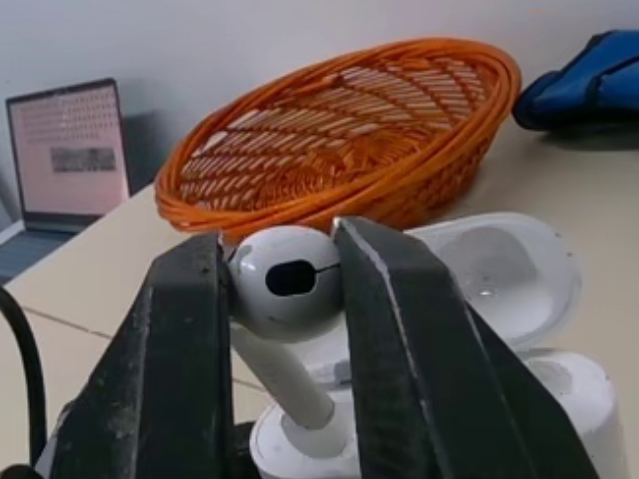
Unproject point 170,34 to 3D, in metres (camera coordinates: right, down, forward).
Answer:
(-0.178, -0.246, 0.892)

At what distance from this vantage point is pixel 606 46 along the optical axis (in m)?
0.570

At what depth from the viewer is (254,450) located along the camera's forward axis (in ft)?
0.437

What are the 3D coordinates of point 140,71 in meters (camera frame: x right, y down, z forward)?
(-0.231, -0.218, 0.965)

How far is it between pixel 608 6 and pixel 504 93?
0.136m

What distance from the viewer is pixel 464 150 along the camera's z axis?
1.669 ft

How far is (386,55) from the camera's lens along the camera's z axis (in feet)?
2.172

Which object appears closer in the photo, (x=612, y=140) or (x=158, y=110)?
(x=612, y=140)

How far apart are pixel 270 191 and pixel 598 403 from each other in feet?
1.823

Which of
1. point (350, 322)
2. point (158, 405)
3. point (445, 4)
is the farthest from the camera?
point (445, 4)

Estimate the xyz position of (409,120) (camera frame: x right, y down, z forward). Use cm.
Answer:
(7.4, -10.0, 65.3)

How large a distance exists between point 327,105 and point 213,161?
115mm

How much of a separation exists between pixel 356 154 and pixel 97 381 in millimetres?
594

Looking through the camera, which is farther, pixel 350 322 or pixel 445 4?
pixel 445 4

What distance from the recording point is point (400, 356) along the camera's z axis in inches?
2.85

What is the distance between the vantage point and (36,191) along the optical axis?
1.112m

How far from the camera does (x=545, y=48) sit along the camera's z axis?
630 mm

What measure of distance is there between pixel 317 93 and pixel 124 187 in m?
0.369

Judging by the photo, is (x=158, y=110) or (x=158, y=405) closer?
(x=158, y=405)

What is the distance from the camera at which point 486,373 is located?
71 mm

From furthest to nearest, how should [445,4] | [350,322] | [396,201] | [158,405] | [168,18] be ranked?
[168,18]
[445,4]
[396,201]
[350,322]
[158,405]

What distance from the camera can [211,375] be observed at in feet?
0.224

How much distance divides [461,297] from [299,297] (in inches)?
0.98
